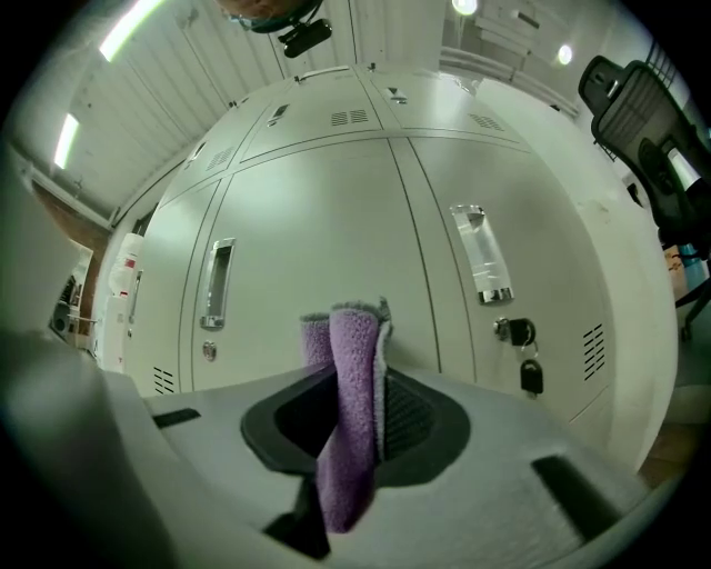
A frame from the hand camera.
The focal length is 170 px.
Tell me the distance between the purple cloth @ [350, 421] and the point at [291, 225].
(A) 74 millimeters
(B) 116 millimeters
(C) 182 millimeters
(C)
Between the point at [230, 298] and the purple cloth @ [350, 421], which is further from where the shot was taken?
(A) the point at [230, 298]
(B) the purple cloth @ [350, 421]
(A)
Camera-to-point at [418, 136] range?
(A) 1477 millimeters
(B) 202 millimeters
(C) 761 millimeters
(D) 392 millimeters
(B)
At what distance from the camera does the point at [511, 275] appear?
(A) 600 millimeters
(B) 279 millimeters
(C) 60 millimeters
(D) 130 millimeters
(D)
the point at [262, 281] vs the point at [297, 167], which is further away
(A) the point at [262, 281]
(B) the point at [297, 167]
(B)
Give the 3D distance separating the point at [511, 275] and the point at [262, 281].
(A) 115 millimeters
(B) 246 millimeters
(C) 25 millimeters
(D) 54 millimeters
(B)
